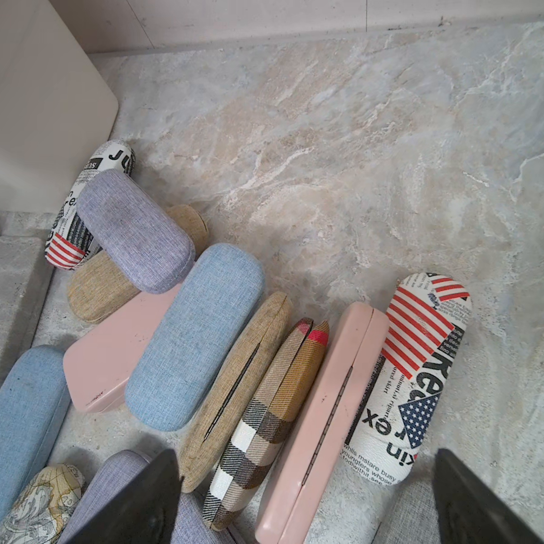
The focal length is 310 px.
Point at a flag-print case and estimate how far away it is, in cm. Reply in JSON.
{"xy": [416, 366], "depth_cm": 23.0}
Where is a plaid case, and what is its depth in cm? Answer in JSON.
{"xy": [269, 413], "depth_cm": 22.1}
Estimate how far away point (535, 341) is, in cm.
25.1
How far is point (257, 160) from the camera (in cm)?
36.2
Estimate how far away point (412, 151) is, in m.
0.324
